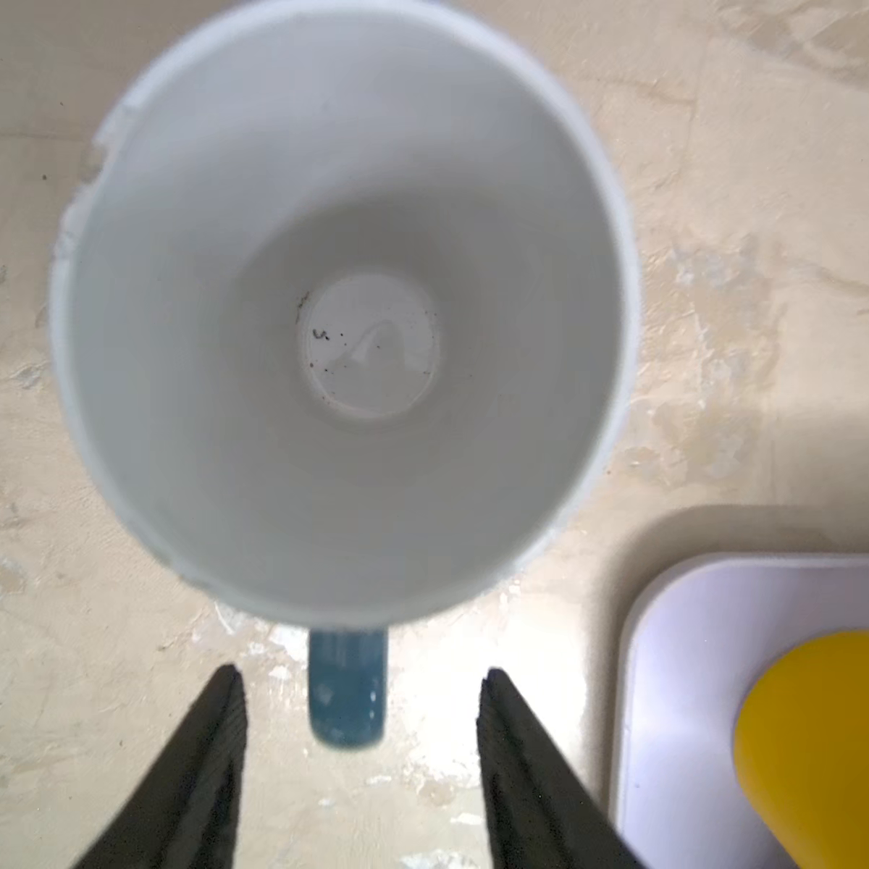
How far am I from the white mug at (344,309), measured at the fingertips?

11.5 cm

